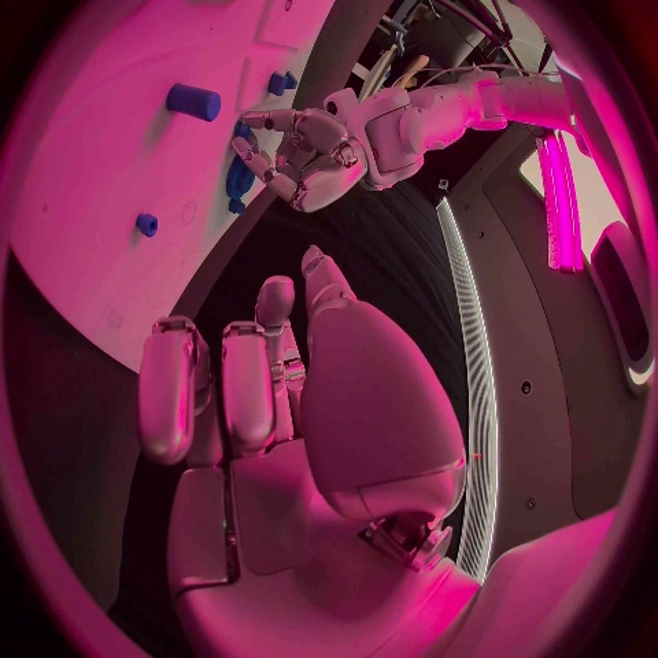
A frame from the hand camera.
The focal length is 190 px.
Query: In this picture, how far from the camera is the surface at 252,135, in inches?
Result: ~6.3 in
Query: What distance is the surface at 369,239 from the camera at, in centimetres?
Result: ~107.9 cm
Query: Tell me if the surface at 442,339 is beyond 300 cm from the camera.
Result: no
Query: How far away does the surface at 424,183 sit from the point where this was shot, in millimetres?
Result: ~2475 mm
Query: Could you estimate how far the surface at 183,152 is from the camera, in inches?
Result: ~3.9 in
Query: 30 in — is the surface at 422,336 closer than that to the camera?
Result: no
